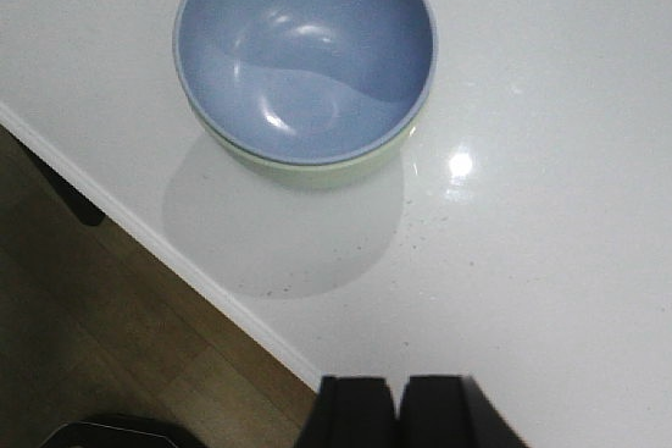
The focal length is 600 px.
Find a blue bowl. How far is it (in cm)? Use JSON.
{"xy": [305, 72], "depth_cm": 36.8}
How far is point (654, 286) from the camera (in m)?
0.35
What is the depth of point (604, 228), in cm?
36.1
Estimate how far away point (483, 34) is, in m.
0.42
